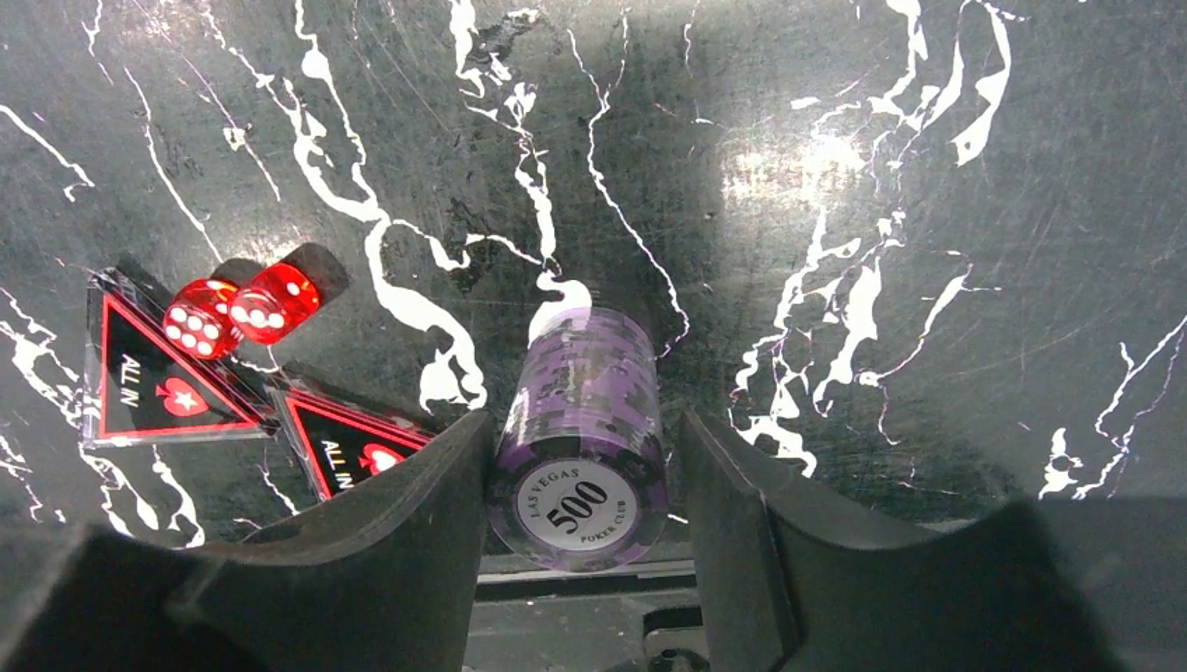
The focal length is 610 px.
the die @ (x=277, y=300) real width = 2 centimeters
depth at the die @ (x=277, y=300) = 17 centimeters
